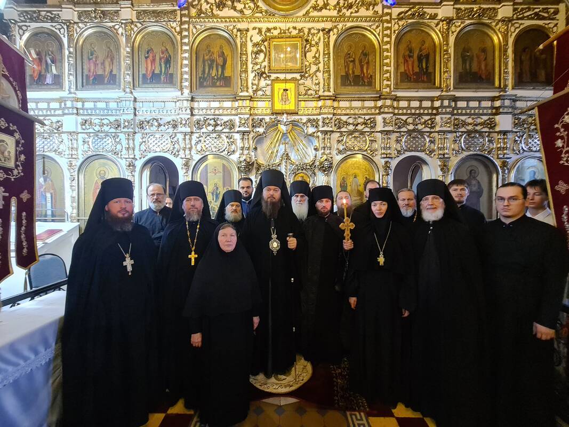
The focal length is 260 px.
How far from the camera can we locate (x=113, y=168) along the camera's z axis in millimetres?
9086

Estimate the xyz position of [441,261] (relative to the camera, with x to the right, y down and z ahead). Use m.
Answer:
(1.72, 0.52, 2.88)

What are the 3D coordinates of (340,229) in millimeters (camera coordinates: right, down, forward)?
(897, 252, 4195)

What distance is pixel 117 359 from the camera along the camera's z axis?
99.8 inches

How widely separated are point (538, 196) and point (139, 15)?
38.7 feet

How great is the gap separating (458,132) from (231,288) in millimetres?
9664

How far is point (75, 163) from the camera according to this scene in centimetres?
891

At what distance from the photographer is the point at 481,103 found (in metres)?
8.89

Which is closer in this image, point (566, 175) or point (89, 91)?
point (566, 175)

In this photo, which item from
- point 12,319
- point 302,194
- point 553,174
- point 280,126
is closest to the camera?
point 12,319

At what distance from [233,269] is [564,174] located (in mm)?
3724

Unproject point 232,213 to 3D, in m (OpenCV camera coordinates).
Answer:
(-0.78, 0.00, 3.94)

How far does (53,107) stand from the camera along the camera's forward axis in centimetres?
892

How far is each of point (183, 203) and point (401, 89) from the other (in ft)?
28.3

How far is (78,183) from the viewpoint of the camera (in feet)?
29.4

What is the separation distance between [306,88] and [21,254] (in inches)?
333

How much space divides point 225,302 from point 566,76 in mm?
4467

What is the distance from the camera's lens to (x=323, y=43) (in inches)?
345

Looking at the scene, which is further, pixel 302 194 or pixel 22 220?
pixel 302 194

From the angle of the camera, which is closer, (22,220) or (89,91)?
(22,220)

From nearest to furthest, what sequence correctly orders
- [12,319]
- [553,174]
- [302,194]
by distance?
[12,319] < [553,174] < [302,194]

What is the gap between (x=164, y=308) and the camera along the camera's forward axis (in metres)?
3.06

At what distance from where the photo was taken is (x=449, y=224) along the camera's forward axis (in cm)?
295
